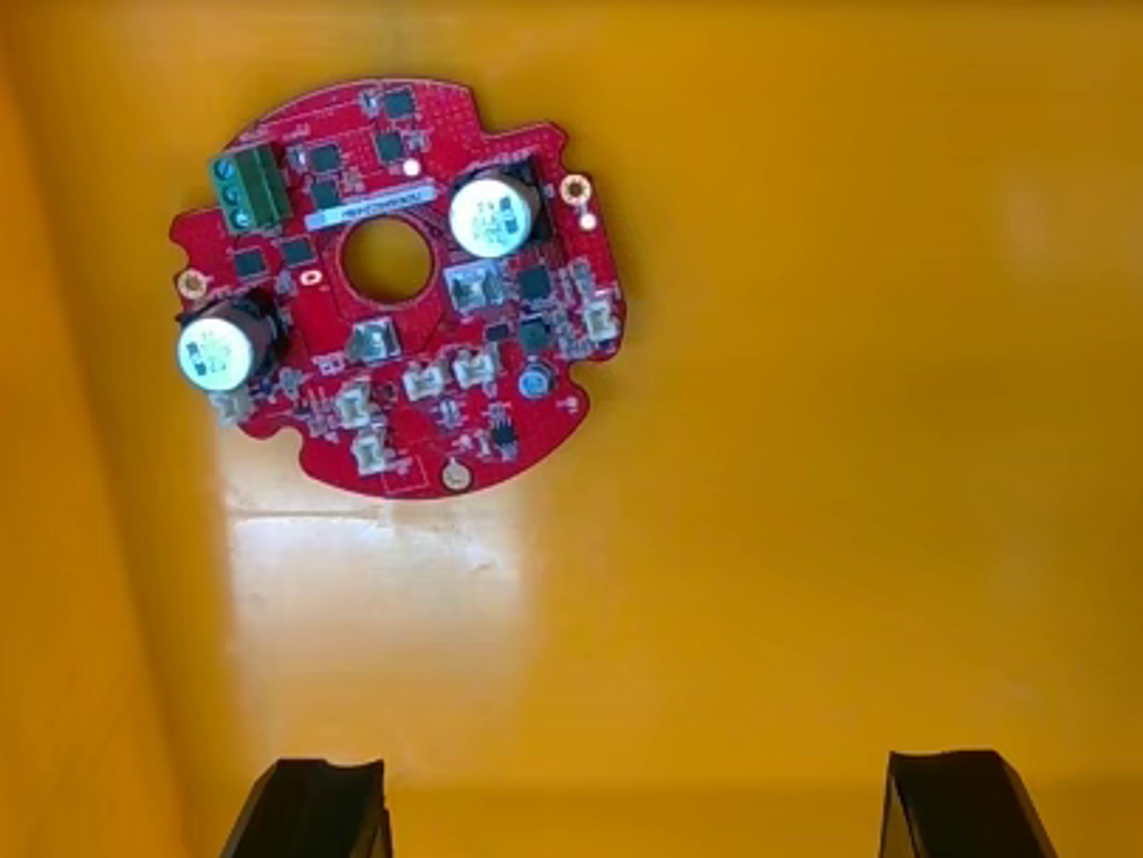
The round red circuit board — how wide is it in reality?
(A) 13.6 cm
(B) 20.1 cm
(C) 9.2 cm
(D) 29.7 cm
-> C
